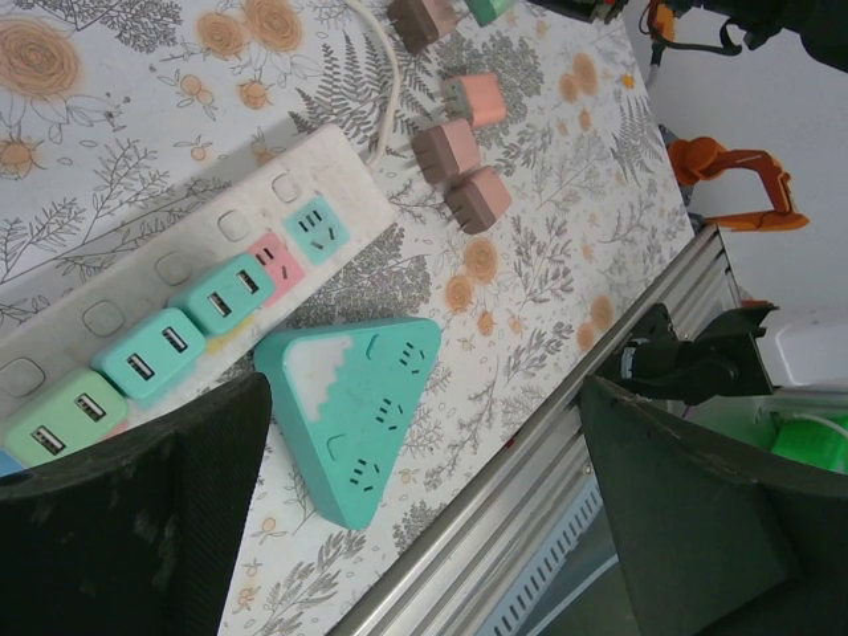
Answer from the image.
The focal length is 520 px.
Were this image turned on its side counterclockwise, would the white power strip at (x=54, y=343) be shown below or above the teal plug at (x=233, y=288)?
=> below
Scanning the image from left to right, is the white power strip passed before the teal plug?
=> yes
